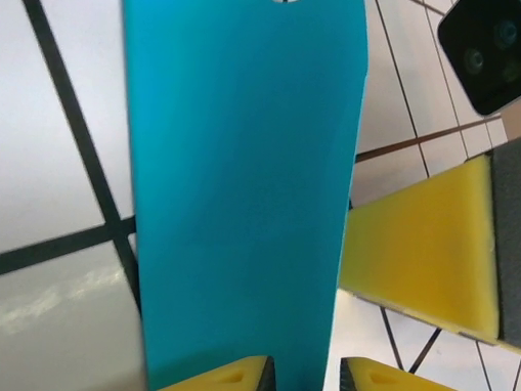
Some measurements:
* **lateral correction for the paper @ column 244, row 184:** left: 18 mm
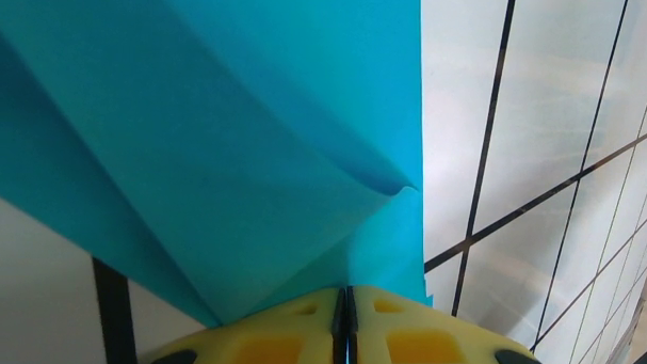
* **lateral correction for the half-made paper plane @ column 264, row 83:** left: 13 mm
